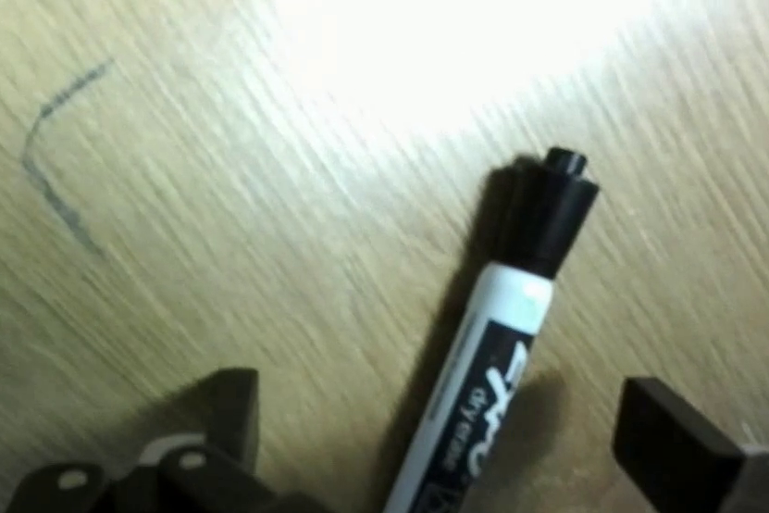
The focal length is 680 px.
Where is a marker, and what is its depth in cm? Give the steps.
Location: (488, 356)
Endpoints: (455, 338), (525, 367)
Size in the image = sqrt((525 - 455)**2 + (367 - 338)**2) = 76 px
True size ~ 1.8 cm
Distance from the camera = focal length * true size / size in the image = 680 * 1.8 / 76 = 16.1 cm
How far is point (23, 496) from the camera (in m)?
0.10
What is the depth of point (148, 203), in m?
0.16
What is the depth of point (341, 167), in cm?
16.3
